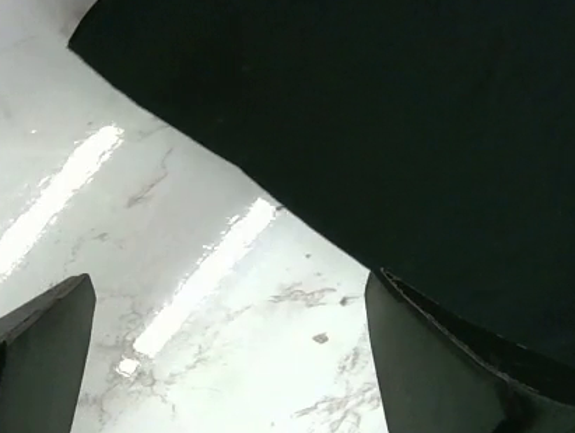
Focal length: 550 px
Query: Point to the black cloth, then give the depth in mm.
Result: 409,65, 262 mm
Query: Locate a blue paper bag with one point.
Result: No blue paper bag in view, so I can't say.
